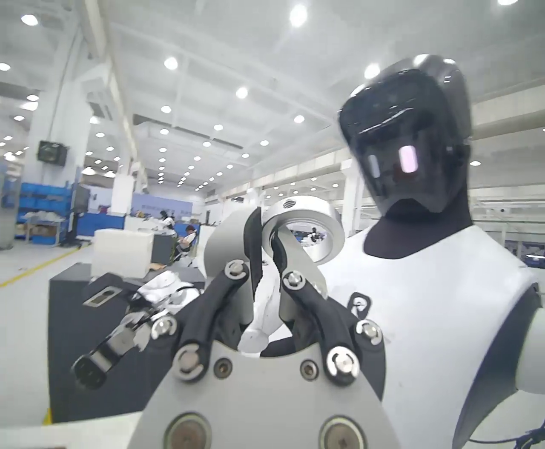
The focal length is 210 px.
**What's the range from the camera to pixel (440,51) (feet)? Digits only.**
11.3

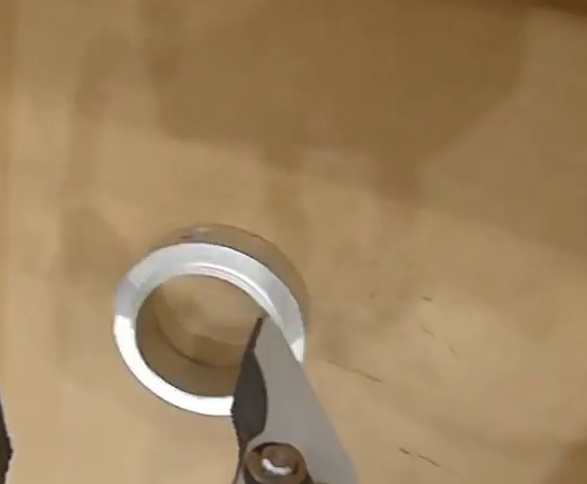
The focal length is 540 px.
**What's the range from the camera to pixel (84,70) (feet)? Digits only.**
0.4

